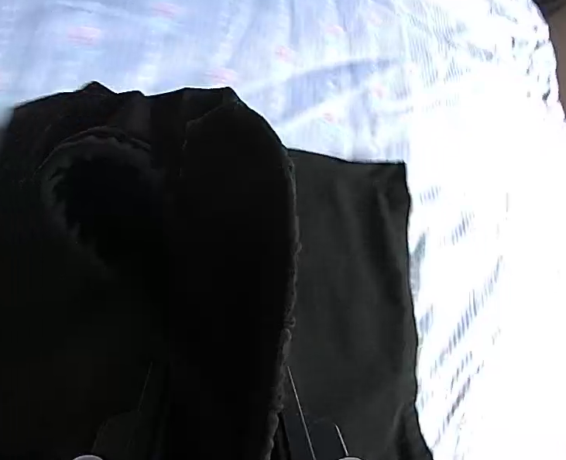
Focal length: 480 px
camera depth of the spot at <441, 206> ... 450 mm
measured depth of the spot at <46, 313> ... 189 mm
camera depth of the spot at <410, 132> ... 444 mm
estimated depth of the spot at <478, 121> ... 525 mm
